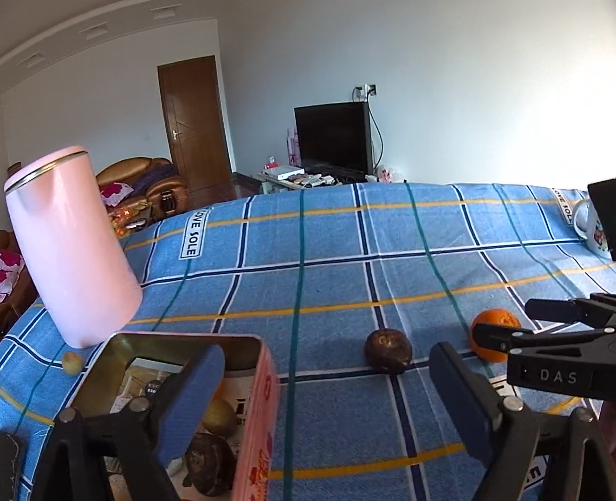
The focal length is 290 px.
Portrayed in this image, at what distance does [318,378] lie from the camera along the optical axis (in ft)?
0.656

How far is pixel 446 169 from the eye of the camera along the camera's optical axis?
1.294 meters

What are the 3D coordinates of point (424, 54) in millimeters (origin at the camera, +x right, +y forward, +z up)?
(568, 1102, 1009)

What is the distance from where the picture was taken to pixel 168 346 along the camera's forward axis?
0.203 m

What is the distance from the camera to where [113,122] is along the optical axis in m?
2.962

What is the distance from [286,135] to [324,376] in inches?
105.95

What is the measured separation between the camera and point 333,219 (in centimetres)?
37.3

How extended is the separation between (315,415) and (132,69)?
4510 millimetres

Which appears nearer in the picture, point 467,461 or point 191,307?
point 467,461

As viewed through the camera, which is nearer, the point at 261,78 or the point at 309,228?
the point at 309,228

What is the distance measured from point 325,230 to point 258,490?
0.985ft

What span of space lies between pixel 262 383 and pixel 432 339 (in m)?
0.146

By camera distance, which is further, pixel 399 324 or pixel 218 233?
pixel 218 233

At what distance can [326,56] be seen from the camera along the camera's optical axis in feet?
5.596

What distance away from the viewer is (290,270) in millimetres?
333

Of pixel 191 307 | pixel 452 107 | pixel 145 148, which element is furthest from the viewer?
pixel 145 148

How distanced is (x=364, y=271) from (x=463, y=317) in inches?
4.89

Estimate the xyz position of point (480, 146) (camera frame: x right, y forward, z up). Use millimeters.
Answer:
(791, 1081, 501)

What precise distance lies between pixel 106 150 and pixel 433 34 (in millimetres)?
3967

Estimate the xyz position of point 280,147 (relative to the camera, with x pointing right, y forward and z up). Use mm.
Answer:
(-295, 2794, 1062)

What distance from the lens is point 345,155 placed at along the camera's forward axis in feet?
5.573

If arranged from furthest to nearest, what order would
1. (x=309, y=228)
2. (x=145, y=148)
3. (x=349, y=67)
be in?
1. (x=145, y=148)
2. (x=349, y=67)
3. (x=309, y=228)

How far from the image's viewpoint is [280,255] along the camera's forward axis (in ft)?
1.154
